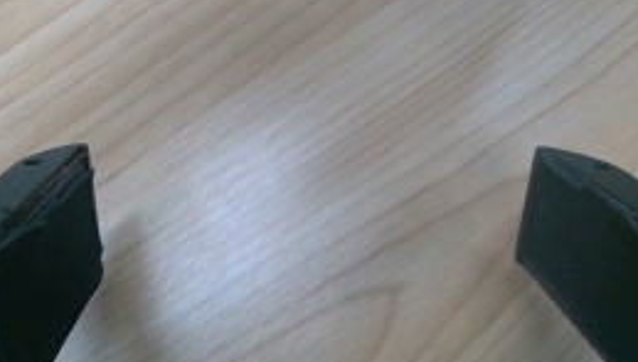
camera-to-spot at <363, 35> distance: 5.2 inches
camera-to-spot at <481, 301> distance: 4.3 inches
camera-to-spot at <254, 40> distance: 5.1 inches
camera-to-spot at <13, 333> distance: 2.7 inches
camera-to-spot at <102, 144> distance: 4.6 inches
